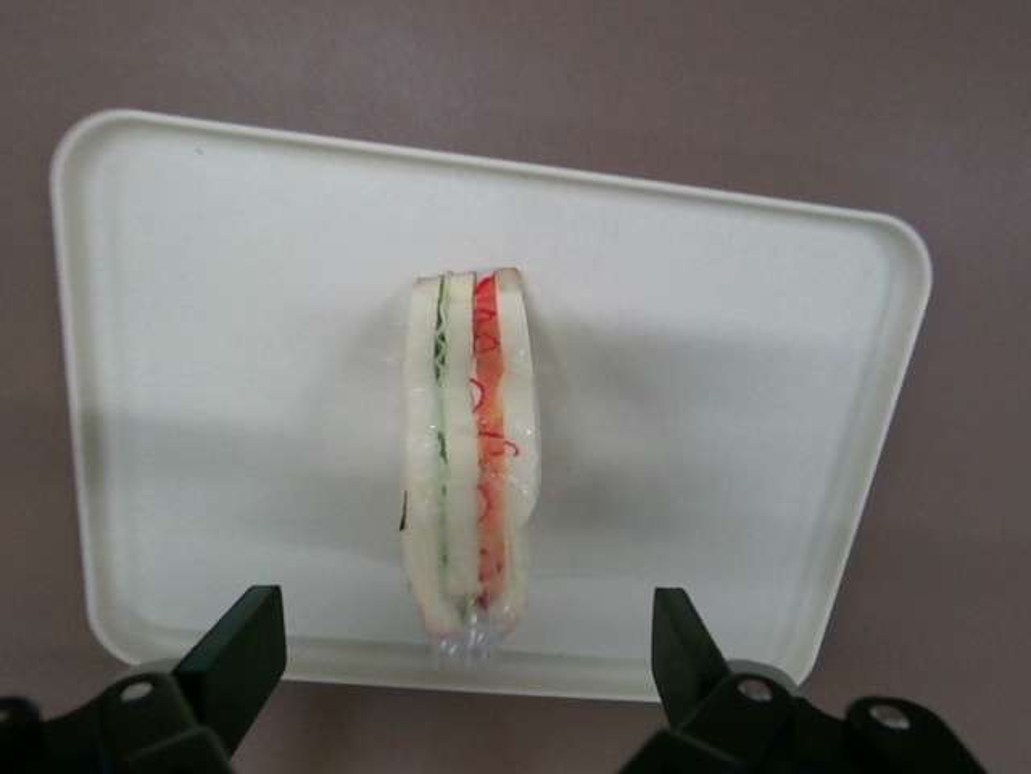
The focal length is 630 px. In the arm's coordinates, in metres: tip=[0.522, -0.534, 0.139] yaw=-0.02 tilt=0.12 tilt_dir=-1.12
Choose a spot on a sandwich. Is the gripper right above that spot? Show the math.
Sandwich: at (471, 452)
Going straight down, the gripper lands at: (475, 484)
Gap right in the image ~ -0.002 m
Gap up in the image ~ 0.011 m
Image right, in the arm's axes = (cos(yaw), sin(yaw)) = (cos(-0.02), sin(-0.02)) = (1.000, -0.020)
Image up, in the arm's axes = (-sin(yaw), cos(yaw)) = (0.020, 1.000)
Move = gap right * image right + gap up * image up = -0.002 * (1.000, -0.020) + 0.011 * (0.020, 1.000) = (-0.002, 0.011) m
New position = tip + move = (0.522, -0.534) + (-0.002, 0.011) = (0.520, -0.523) m
Length of the move = sqrt((-0.002)**2 + 0.011**2) = 0.011 m
Lined up (within 0.02 m)? 0.011 < 0.02, so yes
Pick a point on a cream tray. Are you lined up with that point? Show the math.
Cream tray: at (210, 323)
Going straight down, the gripper lands at: (475, 484)
Gap right in the image ~ -0.118 m
Gap up in the image ~ 0.052 m
Image right, in the arm's axes = (cos(yaw), sin(yaw)) = (cos(-0.02), sin(-0.02)) = (1.000, -0.020)
Image up, in the arm's axes = (-sin(yaw), cos(yaw)) = (0.020, 1.000)
Move = gap right * image right + gap up * image up = -0.118 * (1.000, -0.020) + 0.052 * (0.020, 1.000) = (-0.117, 0.054) m
New position = tip + move = (0.522, -0.534) + (-0.117, 0.054) = (0.405, -0.480) m
Length of the move = sqrt((-0.117)**2 + 0.054**2) = 0.129 m
Lined up (within 0.02 m)? 0.129 >= 0.02, so no
